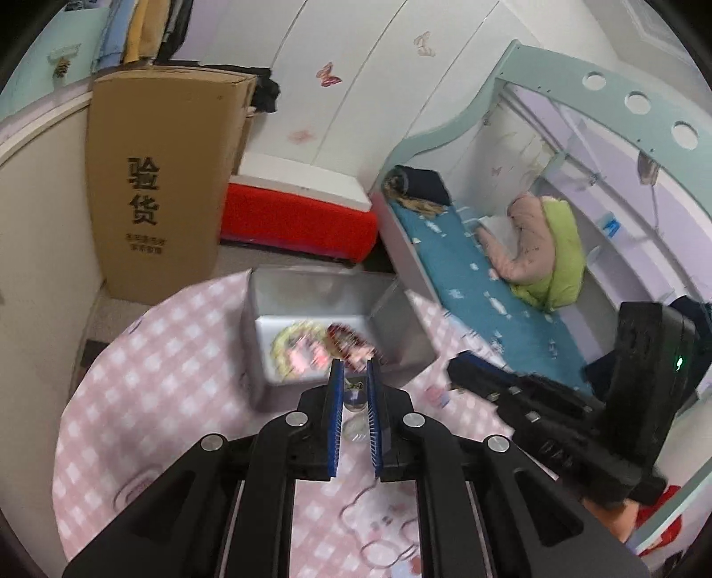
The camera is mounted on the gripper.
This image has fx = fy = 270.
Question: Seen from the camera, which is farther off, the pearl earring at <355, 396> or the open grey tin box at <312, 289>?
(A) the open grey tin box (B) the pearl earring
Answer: A

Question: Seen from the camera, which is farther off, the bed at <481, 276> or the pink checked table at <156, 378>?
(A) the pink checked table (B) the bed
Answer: B

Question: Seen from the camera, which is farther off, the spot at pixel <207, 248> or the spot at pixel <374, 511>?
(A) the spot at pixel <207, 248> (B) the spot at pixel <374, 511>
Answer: A

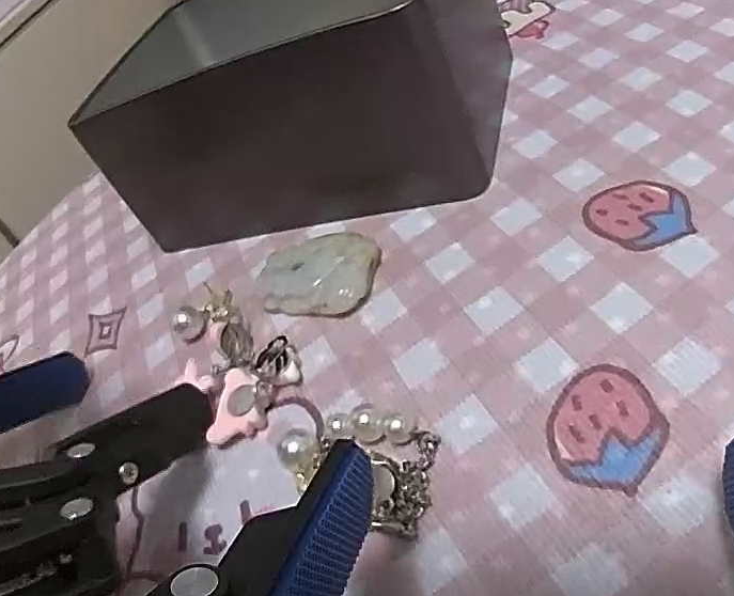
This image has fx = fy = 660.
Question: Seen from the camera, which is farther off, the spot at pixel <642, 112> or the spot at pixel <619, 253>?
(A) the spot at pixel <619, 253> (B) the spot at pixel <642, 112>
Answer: B

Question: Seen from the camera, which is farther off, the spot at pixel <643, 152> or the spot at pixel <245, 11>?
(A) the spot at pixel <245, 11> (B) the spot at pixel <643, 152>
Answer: A

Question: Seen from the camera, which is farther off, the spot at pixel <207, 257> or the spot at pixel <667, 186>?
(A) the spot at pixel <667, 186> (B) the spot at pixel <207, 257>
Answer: B

